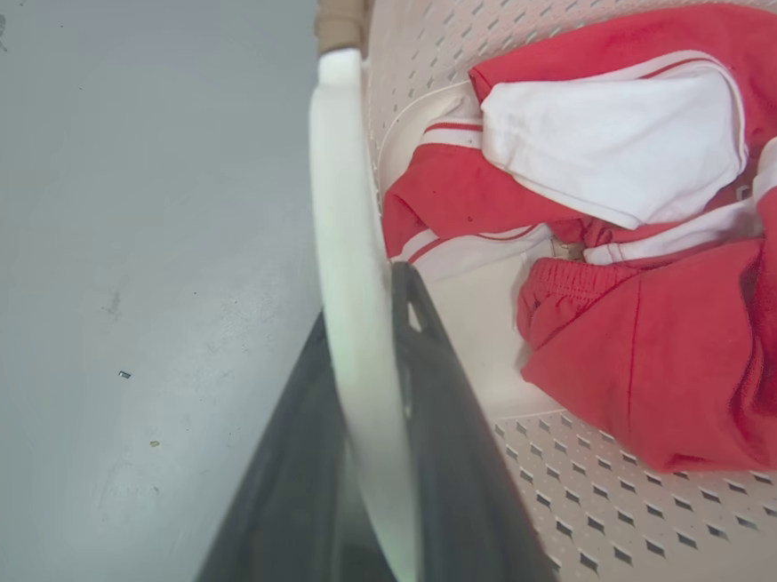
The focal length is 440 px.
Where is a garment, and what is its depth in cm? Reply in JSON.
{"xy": [618, 140], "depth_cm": 25.4}
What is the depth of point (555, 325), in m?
0.281
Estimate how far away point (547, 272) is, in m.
0.282
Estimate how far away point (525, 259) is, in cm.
30.5
